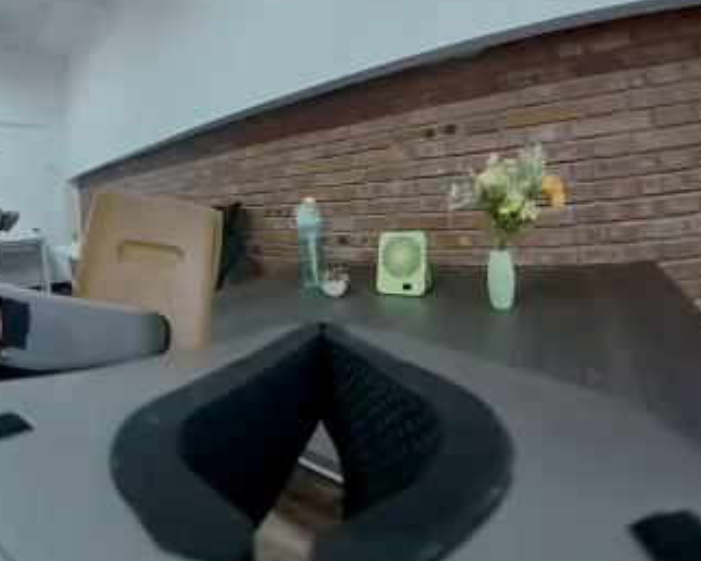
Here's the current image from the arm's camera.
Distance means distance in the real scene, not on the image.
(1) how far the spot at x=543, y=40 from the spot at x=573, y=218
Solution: 52 cm
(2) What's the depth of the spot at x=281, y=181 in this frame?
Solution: 136 cm
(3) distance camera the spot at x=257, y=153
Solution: 140 cm
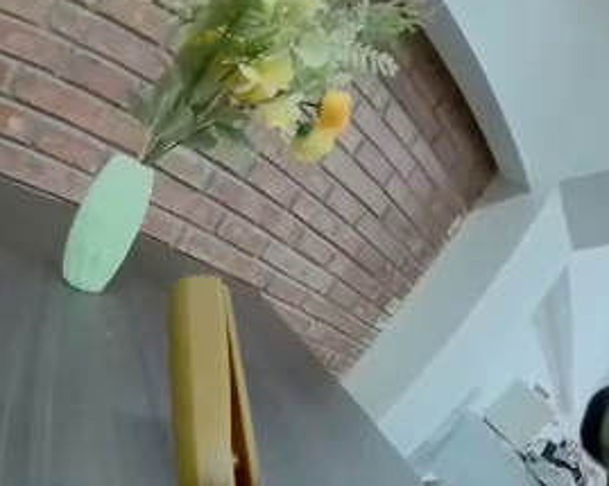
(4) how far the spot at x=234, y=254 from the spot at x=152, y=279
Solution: 31 cm
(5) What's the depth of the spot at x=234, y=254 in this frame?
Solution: 71 cm
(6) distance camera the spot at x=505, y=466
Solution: 126 cm
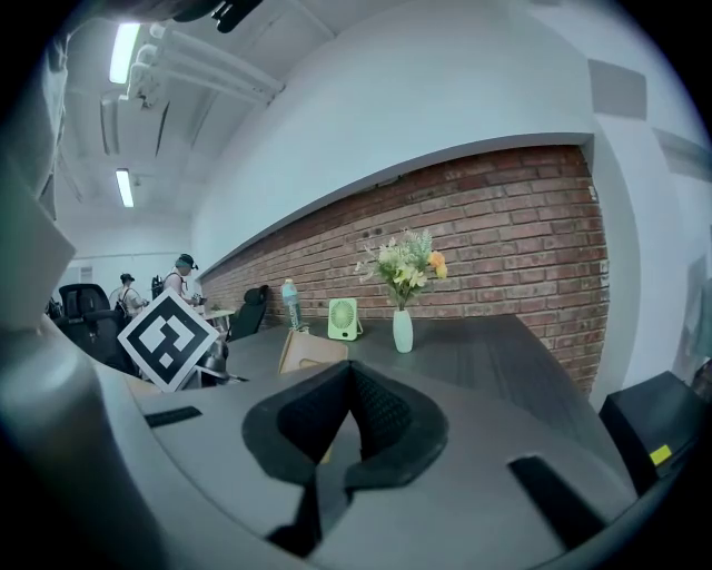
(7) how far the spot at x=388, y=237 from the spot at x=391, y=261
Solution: 43 cm
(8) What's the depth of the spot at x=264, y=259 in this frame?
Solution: 138 cm
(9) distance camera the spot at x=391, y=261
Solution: 39 cm
